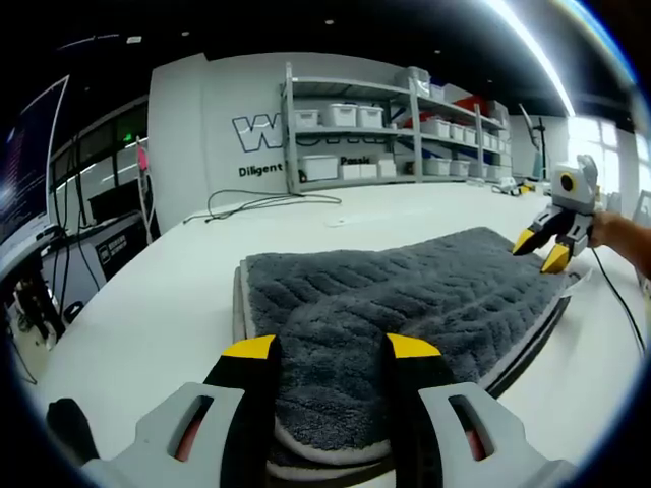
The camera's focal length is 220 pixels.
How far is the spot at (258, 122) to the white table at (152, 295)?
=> roughly 2.62 m
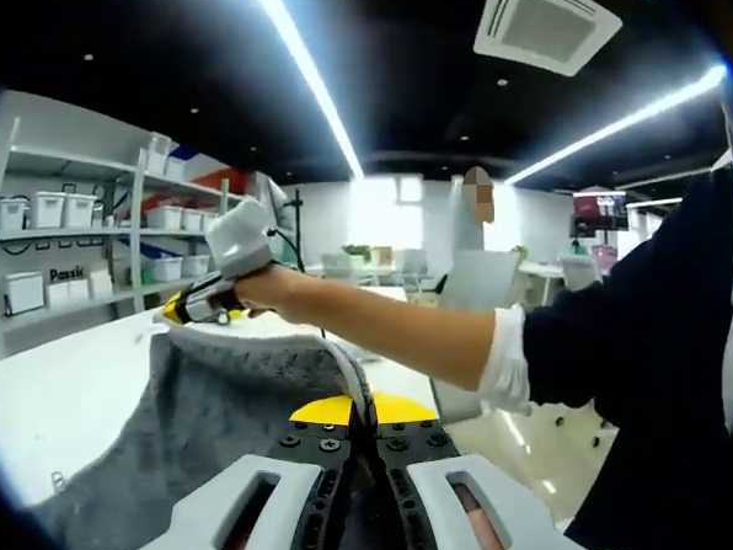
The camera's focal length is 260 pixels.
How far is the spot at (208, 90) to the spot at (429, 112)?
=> roughly 2.75 m
